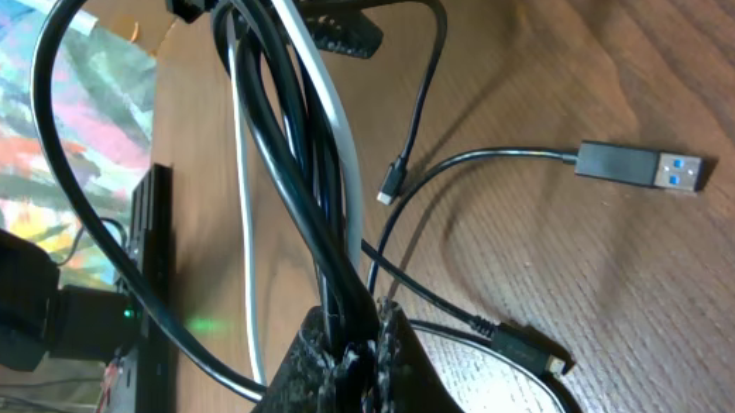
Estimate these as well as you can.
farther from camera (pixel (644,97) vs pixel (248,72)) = Pixel (644,97).
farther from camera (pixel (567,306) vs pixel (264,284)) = Pixel (264,284).
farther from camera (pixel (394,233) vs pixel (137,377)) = Pixel (137,377).
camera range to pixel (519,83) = 23.1 centimeters.
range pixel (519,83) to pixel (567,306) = 11.1 centimeters.
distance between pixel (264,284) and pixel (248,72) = 26.7 centimeters.
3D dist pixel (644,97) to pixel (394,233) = 13.4 centimeters.
